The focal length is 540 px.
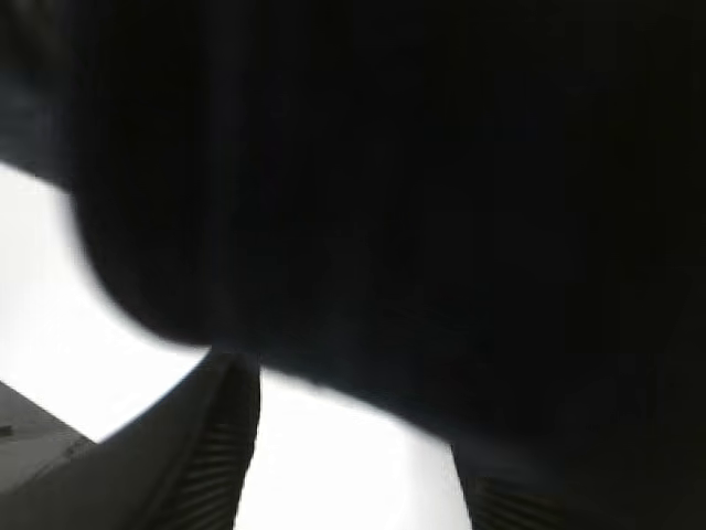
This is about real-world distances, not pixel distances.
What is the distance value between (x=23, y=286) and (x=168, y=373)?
9.8 centimetres

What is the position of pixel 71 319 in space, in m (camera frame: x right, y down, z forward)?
(-0.131, 0.034, 0.251)

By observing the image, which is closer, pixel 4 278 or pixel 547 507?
pixel 547 507

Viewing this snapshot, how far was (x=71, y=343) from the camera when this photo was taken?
24.9 cm

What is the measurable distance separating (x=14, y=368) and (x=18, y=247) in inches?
2.30

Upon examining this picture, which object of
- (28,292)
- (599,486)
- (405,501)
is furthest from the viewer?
(28,292)

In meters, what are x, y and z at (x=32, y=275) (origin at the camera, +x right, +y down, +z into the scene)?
(-0.156, 0.015, 0.264)

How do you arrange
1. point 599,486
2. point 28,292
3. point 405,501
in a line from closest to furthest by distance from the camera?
point 599,486 < point 405,501 < point 28,292

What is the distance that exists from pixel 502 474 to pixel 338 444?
4.65 inches

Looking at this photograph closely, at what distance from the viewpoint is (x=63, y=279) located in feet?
0.840

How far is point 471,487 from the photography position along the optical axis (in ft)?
0.330

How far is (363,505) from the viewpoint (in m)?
0.184

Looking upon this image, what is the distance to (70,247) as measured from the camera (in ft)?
0.848

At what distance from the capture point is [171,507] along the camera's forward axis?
0.208 ft

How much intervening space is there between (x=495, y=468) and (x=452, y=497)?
0.098 metres

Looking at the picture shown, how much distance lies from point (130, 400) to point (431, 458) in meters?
0.132

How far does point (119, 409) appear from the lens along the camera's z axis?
0.764 feet

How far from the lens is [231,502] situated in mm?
97

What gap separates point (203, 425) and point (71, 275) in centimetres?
20.9

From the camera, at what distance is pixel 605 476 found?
0.066m

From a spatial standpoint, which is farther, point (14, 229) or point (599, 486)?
point (14, 229)

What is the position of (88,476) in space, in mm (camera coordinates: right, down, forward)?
(-32, 28, 65)

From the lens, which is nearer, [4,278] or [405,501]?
[405,501]
